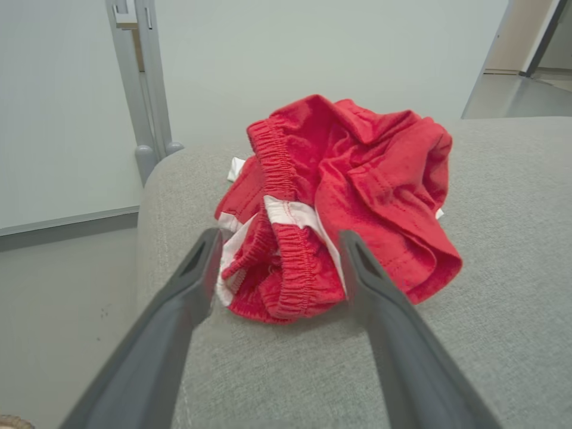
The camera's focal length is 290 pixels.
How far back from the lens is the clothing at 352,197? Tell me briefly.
Close to 0.190 metres.
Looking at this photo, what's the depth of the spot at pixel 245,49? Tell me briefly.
0.620 metres.
